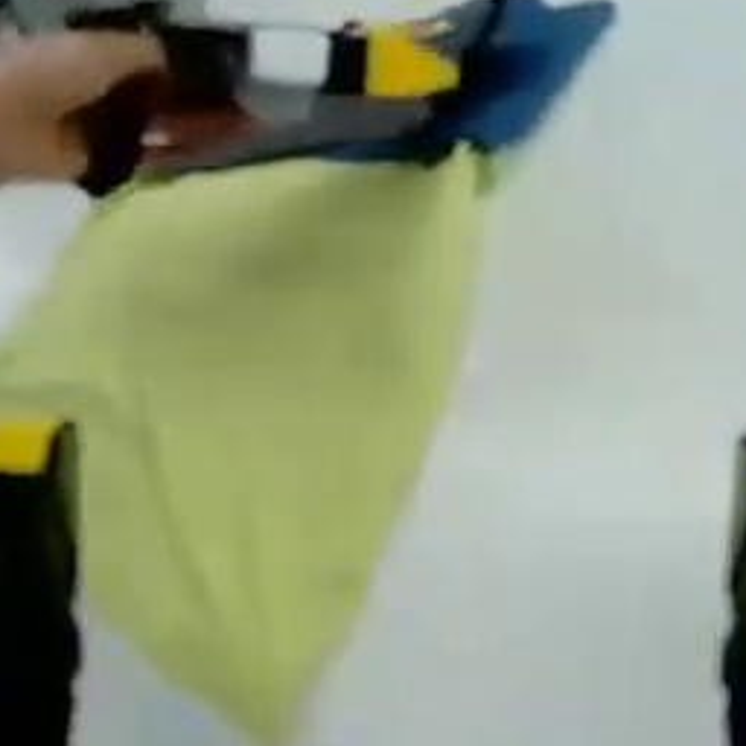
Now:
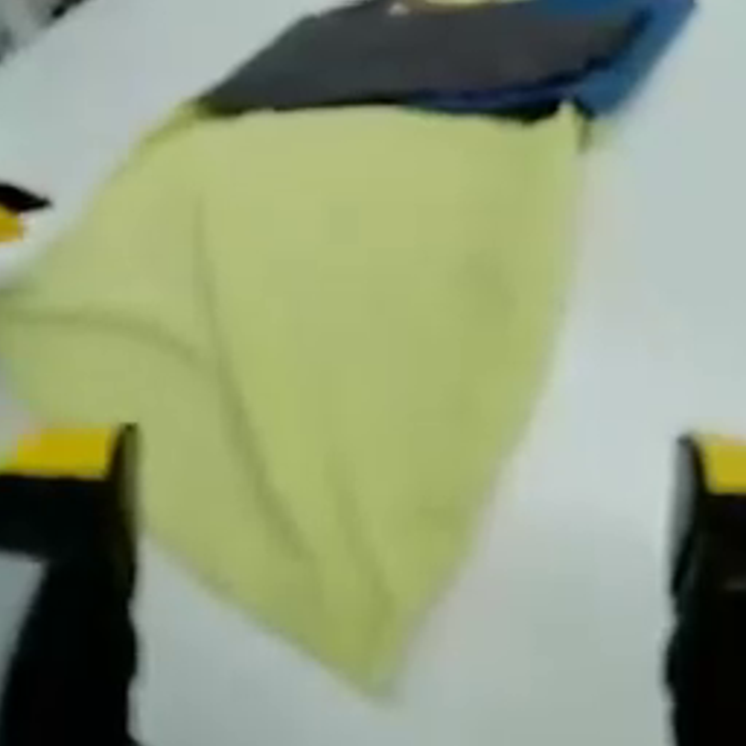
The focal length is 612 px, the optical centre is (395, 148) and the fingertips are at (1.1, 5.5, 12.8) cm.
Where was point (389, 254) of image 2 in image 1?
[293, 314]
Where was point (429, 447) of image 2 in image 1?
[324, 505]
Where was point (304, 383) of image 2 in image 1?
[215, 447]
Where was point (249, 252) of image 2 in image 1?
[174, 319]
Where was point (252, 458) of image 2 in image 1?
[169, 520]
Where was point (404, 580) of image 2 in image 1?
[302, 635]
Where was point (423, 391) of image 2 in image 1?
[320, 450]
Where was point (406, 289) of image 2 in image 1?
[307, 349]
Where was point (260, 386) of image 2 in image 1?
[177, 451]
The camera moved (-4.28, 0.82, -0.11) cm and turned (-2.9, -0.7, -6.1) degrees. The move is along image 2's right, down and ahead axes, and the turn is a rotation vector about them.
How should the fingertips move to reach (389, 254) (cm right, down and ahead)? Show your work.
Same point in image 1: (293, 314)
Lens distortion: small
With the camera's turn undone = (293, 314) rotated by (2.9, 0.7, 6.1) degrees = (287, 270)
Parallax in x = 287 - 389 = -102 px
Pixels from centre = 287 - 395 = -108 px
Depth = (focal length × move right - pixels from centre × move ahead) / parallax = (612 × (-4.28) - (-108) × (-0.11)) / (-102) = (-2619.36 - 11.88) / (-102) = -2631.24 / (-102) = 25.8 cm
Right of the camera = (x - centre x) × depth / focal length = (389 - 395) × 25.8 / 612 = -0.3 cm
Down from the camera = (y - centre y) × depth / focal length = (254 - 148) × 25.8 / 612 = 4.5 cm
From the fingertips = (right, down, depth) - fingertips = (-0.3, 4.5, 25.8) - (1.1, 5.5, 12.8) = (-1.4, -1.0, 13.0) cm
Is that point where the fingertips would close? no
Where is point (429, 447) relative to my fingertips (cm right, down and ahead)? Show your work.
Same point in image 1: (324, 505)
Lens distortion: too large to triangulate
Depth ≈ 17.2 cm
Right of the camera ≈ 1.1 cm
Down from the camera ≈ 9.2 cm
From the fingertips = (right, down, depth) - fingertips = (1.1, 9.2, 17.2) - (1.1, 5.5, 12.8) = (0.0, 3.7, 4.4) cm
Is that point where the fingertips would close? no
